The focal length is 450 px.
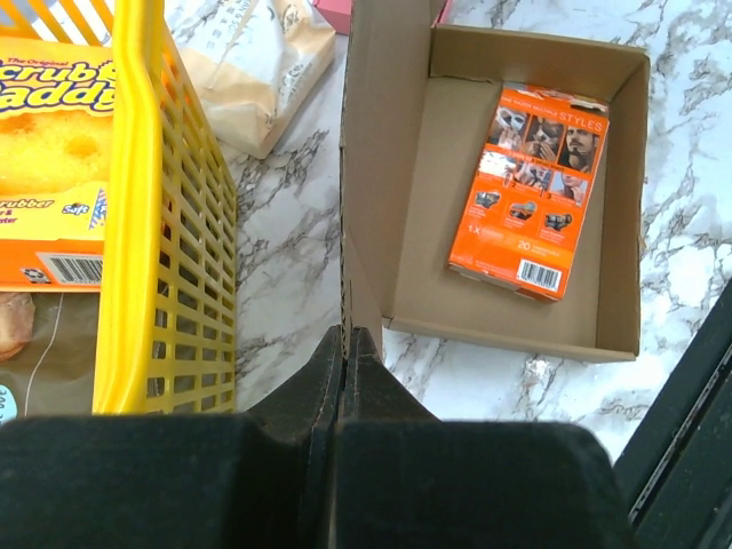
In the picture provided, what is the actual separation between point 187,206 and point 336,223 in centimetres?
17.3

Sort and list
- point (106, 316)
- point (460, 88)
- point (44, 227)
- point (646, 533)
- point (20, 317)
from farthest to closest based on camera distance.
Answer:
point (460, 88) > point (646, 533) > point (20, 317) > point (44, 227) > point (106, 316)

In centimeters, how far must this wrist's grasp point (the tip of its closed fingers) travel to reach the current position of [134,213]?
9.0

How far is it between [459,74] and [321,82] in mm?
135

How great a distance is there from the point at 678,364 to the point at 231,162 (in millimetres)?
440

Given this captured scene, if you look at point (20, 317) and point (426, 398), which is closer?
point (20, 317)

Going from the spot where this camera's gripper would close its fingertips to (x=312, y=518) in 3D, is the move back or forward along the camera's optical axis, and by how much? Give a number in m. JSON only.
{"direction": "back", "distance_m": 0.085}

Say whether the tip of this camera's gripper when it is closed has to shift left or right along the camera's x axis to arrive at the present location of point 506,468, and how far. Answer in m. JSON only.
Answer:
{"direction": "right", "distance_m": 0.016}

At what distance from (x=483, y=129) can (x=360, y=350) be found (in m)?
0.36

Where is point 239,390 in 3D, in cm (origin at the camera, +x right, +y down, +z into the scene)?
(-11.1, 9.5, 38.2)

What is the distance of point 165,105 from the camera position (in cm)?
23.4

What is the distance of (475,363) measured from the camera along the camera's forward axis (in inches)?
15.05

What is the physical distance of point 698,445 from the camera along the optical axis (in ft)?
1.20

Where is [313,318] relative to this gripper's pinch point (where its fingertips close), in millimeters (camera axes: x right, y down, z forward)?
(-42, 15, 245)

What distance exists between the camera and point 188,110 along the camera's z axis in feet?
0.89

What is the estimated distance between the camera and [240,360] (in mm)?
388

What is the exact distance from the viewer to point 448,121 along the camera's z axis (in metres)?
0.42

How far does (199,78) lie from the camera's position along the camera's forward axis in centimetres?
37.0

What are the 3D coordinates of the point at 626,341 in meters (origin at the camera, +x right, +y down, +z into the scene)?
(0.197, 0.047, 0.340)

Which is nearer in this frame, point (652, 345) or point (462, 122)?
point (652, 345)

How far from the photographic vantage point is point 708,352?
38.2 centimetres

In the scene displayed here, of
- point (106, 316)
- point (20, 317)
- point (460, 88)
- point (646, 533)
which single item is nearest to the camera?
point (106, 316)

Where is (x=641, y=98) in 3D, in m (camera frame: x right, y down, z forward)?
(0.226, -0.151, 0.368)

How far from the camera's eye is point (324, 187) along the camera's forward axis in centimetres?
42.0

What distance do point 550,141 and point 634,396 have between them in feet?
0.76

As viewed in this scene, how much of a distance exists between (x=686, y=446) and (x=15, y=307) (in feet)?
1.56

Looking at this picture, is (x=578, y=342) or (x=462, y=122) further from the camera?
(x=462, y=122)
